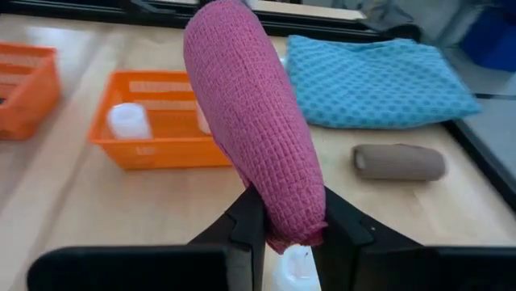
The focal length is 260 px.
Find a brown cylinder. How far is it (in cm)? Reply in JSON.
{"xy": [393, 162], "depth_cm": 29.2}
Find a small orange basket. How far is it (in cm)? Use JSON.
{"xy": [180, 148], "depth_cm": 24.7}
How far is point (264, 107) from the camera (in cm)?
8.9
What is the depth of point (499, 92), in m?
2.196
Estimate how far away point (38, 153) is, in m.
0.273
